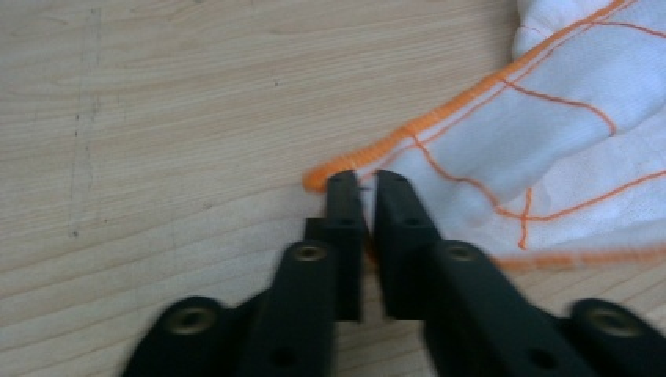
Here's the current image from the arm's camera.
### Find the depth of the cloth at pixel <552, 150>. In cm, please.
Approximately 12.7 cm

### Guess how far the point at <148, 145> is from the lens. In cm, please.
Approximately 15.7 cm

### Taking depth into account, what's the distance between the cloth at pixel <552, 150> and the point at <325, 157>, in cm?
Approximately 8.7 cm

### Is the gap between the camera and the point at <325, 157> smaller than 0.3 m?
Yes

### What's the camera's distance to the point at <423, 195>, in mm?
Approximately 127 mm

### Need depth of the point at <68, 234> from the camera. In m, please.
Approximately 0.138 m

